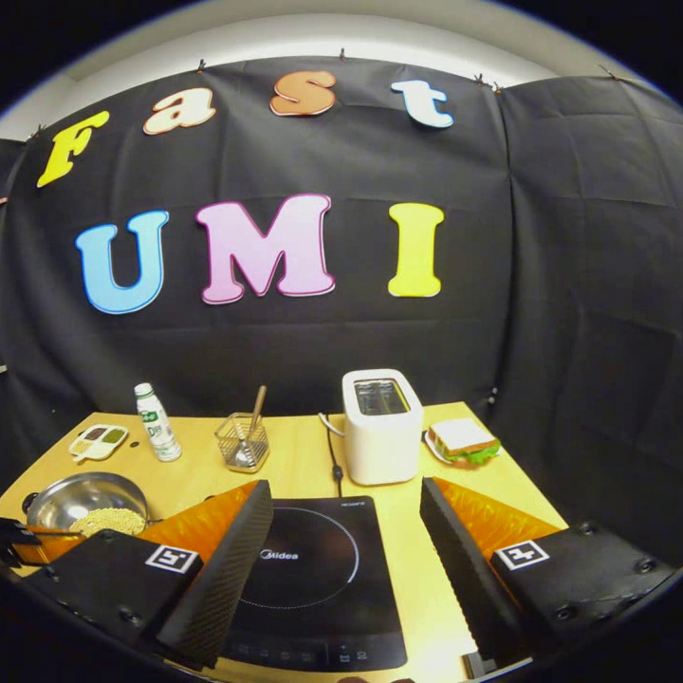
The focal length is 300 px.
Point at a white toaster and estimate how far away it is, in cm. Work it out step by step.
Position in the image: (381, 427)
Opposite edges: (344, 425), (422, 429)
Apparent size = √((422 - 344)² + (429 - 425)²) = 78 px
True size ≈ 13.1 cm
Distance from the camera = focal length × true size / apparent size = 300 × 13.1 / 78 = 50.4 cm
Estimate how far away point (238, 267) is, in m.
0.800
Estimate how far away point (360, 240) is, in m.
0.840
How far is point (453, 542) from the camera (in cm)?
8.3
